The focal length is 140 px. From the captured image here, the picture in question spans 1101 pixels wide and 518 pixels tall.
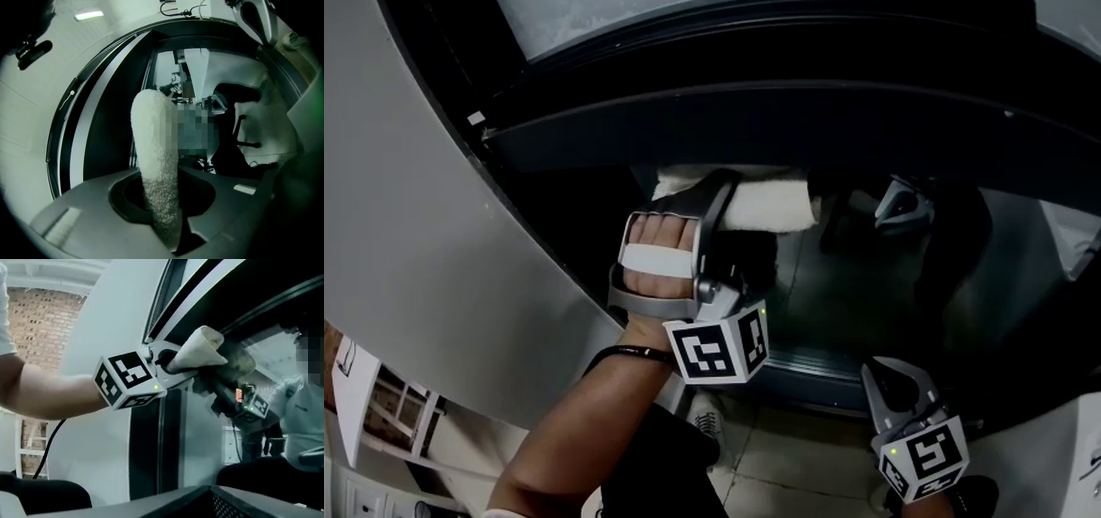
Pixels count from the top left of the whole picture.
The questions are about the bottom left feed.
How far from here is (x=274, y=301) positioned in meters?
0.193

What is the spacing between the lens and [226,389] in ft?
1.027

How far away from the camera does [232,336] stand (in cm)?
32.1

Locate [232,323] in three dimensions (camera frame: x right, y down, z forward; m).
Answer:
(0.147, -0.155, 0.286)

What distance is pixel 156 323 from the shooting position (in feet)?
1.575

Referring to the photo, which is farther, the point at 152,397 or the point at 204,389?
the point at 204,389

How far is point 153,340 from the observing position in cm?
54.8

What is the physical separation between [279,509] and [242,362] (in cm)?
29.6

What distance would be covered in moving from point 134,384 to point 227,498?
16.9 centimetres

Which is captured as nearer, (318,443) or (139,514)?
(139,514)

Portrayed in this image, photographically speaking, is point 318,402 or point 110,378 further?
point 318,402

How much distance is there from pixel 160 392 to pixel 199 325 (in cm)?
20.5

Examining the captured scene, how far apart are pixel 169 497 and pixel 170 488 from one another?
532 mm

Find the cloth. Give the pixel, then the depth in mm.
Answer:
(201, 348), 241 mm

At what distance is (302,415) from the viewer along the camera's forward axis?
14.57 inches

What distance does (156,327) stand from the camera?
0.489m

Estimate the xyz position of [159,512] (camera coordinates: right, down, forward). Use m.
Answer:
(-0.006, 0.062, 0.058)

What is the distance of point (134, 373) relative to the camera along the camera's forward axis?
20.5 cm
